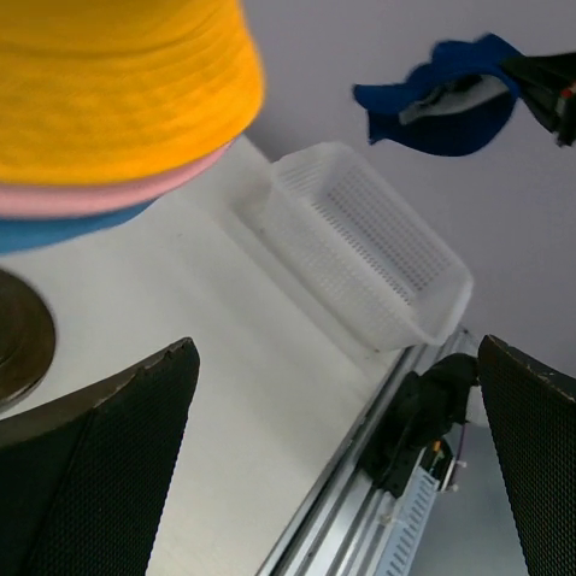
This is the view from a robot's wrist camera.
**Ignoring the half of the frame that the pink hat located at column 62, row 198 is missing from, which half remains to look at, right or left?**
left

**If the gripper swept sideways toward the light blue hat located at column 24, row 233, which of its sides, right or left, would the gripper reach last, as seen from the camera?**
left

**If the gripper needs to retreat from the pink hat located at column 62, row 198, does it go right or left from the camera's viewpoint?**
right

